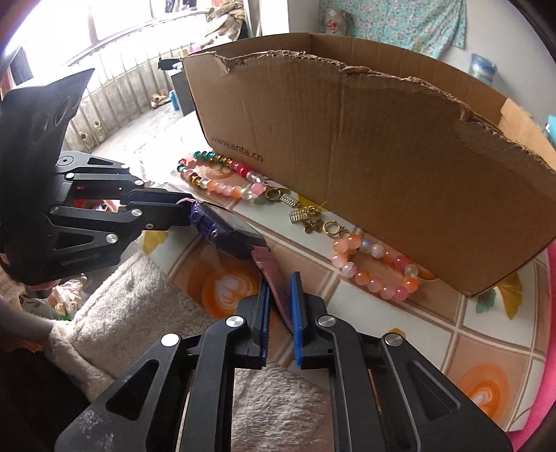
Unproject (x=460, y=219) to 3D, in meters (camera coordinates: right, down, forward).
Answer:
(0.111, -0.005, 0.100)

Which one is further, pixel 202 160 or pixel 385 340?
pixel 202 160

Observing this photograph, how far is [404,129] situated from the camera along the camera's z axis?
0.300 ft

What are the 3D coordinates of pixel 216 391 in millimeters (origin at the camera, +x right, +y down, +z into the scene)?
(-19, 45, 44)

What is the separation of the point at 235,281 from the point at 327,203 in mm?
102

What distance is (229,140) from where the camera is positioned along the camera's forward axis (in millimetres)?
214

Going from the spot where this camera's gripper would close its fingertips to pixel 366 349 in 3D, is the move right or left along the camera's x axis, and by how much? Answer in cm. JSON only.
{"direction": "right", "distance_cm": 3.0}

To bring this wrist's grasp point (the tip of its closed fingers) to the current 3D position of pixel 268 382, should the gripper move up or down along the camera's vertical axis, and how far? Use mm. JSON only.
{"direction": "down", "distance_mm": 77}

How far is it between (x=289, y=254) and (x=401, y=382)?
0.132 meters

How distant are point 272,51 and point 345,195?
0.121 metres

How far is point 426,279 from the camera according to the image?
5.83 inches

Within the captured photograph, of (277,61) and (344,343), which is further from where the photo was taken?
(277,61)

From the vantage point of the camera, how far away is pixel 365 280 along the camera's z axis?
0.485ft

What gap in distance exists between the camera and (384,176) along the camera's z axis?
0.408 ft

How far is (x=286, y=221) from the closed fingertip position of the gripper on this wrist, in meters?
0.073

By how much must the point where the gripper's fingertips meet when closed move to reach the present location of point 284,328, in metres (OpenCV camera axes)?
(0.000, 0.034, 0.007)

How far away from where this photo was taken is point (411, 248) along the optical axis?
0.489 ft

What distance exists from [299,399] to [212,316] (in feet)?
0.292

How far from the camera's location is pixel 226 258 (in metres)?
0.166

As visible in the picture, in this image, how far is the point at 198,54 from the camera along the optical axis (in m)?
0.137

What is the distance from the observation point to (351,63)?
0.218 m

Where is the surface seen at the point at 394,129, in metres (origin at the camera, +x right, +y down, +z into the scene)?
(0.061, -0.053, 0.096)

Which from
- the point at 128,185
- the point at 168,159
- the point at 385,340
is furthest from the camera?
the point at 168,159

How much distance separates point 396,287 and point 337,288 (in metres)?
0.047

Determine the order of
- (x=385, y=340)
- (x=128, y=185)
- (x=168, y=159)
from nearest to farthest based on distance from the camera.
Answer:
(x=385, y=340) → (x=128, y=185) → (x=168, y=159)

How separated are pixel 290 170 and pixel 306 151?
0.033m

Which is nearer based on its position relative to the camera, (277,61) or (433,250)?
(277,61)
